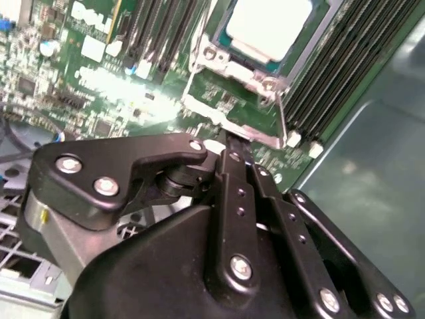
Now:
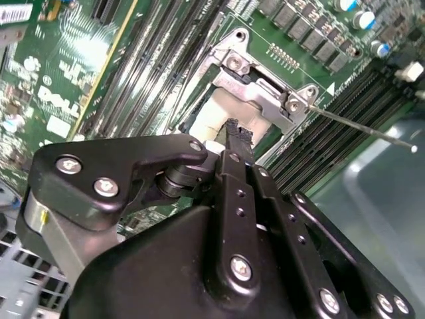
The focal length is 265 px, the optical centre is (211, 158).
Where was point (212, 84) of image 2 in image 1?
out of view
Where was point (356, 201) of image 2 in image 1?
[417, 76]
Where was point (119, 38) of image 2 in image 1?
out of view
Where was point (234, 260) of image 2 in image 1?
on the gripper
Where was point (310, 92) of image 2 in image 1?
out of view
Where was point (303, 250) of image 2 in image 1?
on the gripper
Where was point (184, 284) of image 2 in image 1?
on the gripper
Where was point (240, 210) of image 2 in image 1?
on the gripper
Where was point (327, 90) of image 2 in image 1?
out of view
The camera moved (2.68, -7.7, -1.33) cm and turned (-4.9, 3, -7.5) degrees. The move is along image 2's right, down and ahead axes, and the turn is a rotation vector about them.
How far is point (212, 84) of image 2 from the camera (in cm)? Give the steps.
Same point in image 1: out of view, so can't triangulate
Estimated depth ≈ 15.8 cm
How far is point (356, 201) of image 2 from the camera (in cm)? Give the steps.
Same point in image 1: (417, 76)
Lens distortion: small
Corrected for the turn = (417, 76) rotated by (4.9, -3, 7.5) degrees = (411, 81)
Parallax in y = 81 − 201 = -120 px
Pixels from centre = 81 − 158 = -77 px
Depth = (focal length × move down − pixels from centre × move ahead) / parallax = (265 × (-7.7) − (-77) × (-1.33)) / (-120) = (-2040.5 − 102.41) / (-120) = -2142.91 / (-120) = 17.9 cm
